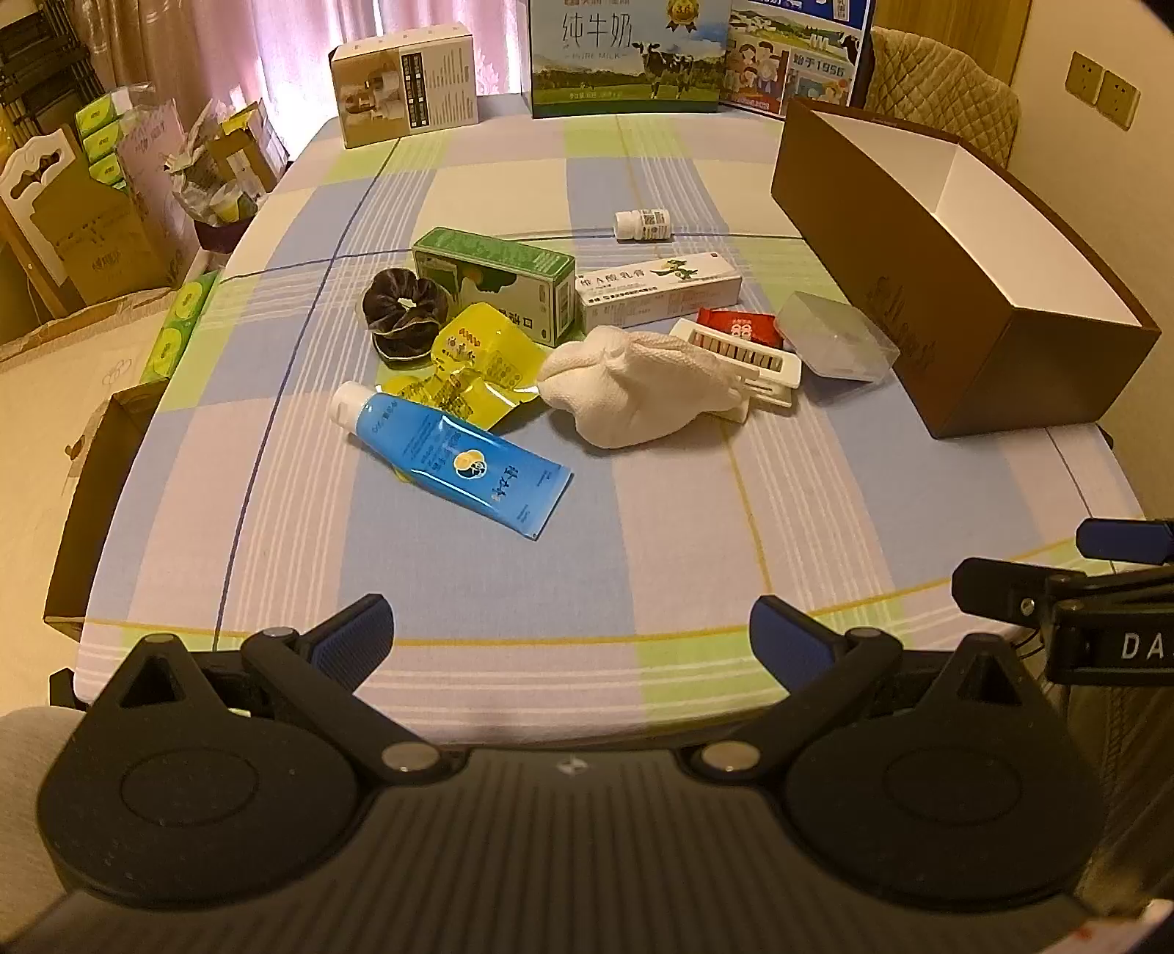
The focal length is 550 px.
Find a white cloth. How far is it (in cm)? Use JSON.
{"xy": [638, 388], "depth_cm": 27.2}
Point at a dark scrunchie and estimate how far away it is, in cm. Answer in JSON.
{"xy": [403, 312], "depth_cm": 33.6}
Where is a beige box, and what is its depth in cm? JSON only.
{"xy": [403, 84], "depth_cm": 53.9}
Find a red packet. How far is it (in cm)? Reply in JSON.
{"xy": [737, 326], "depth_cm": 34.0}
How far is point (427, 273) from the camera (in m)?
0.36
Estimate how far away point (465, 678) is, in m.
0.23
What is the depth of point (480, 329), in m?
0.31
